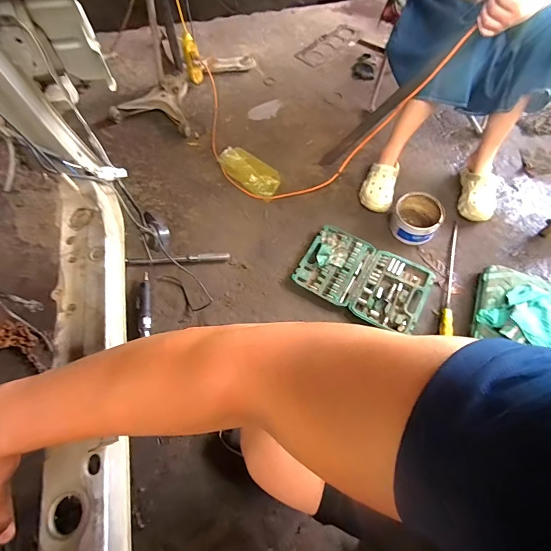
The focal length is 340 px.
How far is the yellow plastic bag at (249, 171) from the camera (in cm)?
127.4
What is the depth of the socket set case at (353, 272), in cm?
108.6
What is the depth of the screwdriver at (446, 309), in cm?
108.0
